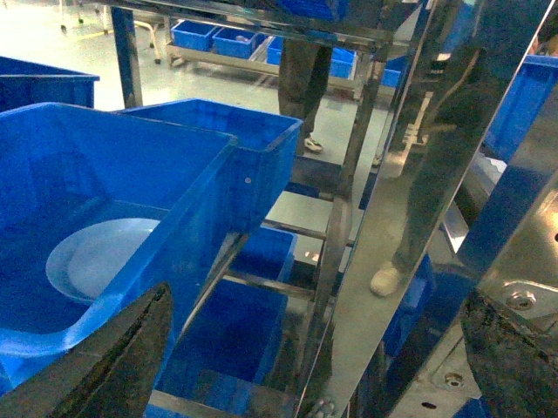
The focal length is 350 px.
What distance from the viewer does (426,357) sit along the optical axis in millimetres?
281

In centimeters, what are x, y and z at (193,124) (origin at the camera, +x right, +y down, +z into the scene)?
(-25.7, -26.4, 99.6)

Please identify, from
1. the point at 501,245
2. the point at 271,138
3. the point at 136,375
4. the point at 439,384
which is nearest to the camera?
the point at 136,375

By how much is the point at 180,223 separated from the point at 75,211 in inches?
14.30

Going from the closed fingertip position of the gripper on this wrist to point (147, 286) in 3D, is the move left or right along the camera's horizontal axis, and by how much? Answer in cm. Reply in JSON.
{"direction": "left", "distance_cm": 11.9}

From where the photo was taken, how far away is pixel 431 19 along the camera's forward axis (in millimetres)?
130

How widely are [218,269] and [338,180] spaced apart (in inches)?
21.01

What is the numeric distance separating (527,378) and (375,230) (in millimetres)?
114

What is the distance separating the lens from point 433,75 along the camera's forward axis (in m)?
0.14

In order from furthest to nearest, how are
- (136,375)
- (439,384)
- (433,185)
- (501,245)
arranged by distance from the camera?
(439,384) > (501,245) > (433,185) > (136,375)

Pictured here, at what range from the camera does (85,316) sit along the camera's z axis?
21.5 cm

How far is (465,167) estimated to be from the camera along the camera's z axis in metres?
0.16

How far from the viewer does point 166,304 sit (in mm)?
94

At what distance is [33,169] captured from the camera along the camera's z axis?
55.2 centimetres

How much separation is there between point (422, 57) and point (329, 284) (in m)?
0.50

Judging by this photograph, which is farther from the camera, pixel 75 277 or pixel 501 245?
pixel 75 277

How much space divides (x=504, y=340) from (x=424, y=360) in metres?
0.23

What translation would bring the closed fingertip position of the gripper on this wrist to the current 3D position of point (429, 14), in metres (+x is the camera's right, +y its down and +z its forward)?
(0.046, -0.101, 0.031)

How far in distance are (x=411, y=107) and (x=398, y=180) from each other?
0.115 feet

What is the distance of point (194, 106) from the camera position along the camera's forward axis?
0.98m

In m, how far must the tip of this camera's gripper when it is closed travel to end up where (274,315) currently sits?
0.83

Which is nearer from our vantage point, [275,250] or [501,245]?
[501,245]

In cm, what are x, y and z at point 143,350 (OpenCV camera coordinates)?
(-3.3, 3.1, 8.2)

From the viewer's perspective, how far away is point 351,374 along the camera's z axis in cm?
26.3

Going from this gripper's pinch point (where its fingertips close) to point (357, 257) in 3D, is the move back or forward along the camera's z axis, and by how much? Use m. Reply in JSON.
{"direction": "forward", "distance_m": 0.100}

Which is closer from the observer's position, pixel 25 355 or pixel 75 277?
pixel 25 355

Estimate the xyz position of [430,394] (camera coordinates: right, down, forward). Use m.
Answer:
(0.125, 0.152, 0.298)
